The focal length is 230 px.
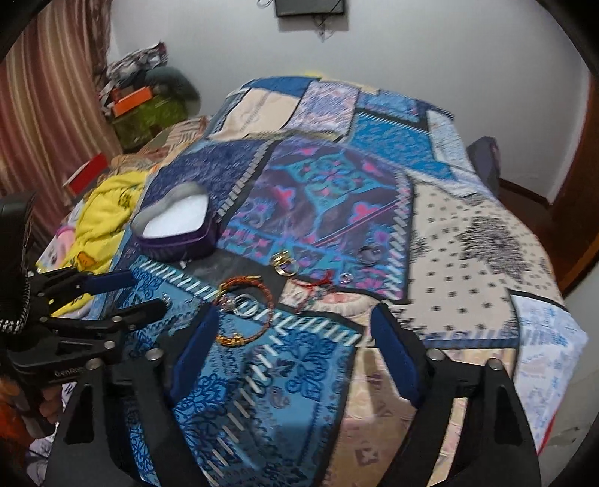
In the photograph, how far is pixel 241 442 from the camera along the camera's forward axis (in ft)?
0.348

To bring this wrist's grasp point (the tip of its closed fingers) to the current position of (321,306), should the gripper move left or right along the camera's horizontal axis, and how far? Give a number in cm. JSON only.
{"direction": "right", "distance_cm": 2.4}

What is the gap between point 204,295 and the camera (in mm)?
194

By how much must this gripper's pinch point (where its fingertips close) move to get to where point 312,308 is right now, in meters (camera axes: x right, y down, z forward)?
(0.016, 0.014, 0.058)

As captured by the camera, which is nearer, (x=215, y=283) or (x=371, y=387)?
(x=371, y=387)

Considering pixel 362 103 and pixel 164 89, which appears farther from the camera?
pixel 164 89

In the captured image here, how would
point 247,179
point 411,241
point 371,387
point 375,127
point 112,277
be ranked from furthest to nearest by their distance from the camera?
point 375,127 → point 247,179 → point 411,241 → point 112,277 → point 371,387

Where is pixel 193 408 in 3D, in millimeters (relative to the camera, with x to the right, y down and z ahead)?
(-67, 110, 120)

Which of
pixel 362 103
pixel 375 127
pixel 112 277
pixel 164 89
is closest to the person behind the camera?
pixel 112 277

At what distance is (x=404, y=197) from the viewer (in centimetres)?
24.6

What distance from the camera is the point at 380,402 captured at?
12.9 cm

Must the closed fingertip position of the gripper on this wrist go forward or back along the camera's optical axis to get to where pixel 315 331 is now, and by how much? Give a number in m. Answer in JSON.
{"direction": "forward", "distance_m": 0.038}

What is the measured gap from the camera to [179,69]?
1.201 metres

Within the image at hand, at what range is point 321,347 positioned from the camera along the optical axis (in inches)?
6.40

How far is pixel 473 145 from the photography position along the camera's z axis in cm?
101.7

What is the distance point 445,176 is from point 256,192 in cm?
39.2

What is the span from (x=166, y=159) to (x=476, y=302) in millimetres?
695

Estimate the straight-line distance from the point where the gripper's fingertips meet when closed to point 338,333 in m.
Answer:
0.064

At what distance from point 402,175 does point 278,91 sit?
546 millimetres

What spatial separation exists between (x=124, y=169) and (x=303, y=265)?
37.02 inches

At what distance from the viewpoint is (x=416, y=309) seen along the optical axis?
0.553 feet

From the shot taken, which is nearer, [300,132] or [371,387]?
[371,387]

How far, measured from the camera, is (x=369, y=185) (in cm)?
25.7

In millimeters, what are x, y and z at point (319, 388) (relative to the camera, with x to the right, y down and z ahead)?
(20, 101, 143)

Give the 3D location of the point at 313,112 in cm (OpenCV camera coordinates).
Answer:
(6.1, -38.1, 57.2)

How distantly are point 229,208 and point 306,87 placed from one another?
61.2cm

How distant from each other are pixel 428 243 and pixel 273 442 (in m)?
0.233
